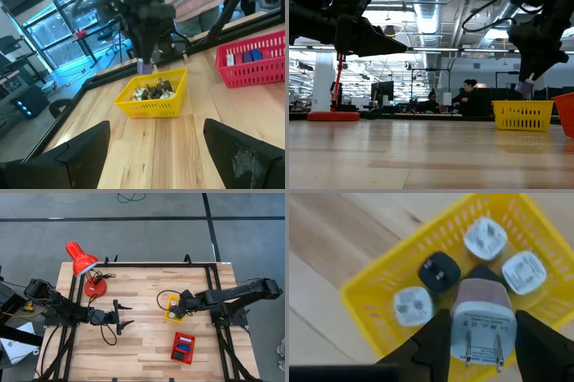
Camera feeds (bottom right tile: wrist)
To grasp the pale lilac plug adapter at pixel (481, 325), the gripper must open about 26 mm.
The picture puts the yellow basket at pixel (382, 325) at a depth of 177 mm.
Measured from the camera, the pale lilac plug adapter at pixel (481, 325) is 93 mm away.
